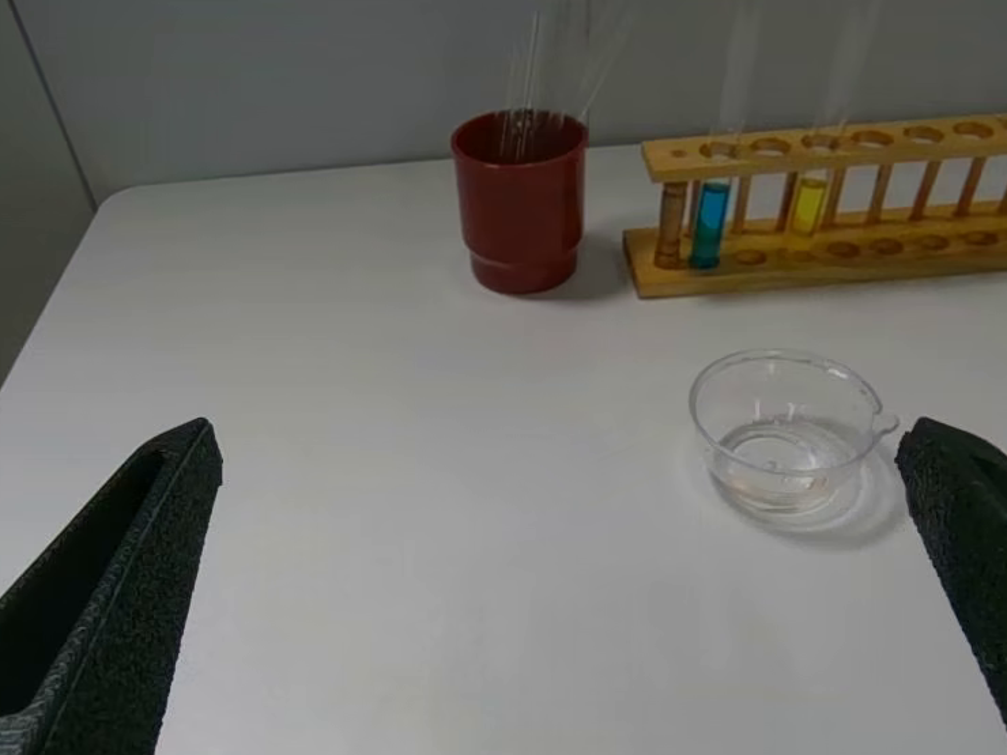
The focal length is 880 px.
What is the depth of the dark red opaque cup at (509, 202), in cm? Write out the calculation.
True size ≈ 7.2 cm
Edge pixels: (460, 201), (582, 204)
Size in pixels = √((582 - 460)² + (204 - 201)²) = 122 px
Depth = focal length × true size / size in pixels = 880 × 7.2 / 122 = 51.9 cm
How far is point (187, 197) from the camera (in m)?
0.66
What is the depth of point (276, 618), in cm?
38.8
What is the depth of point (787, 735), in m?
0.33
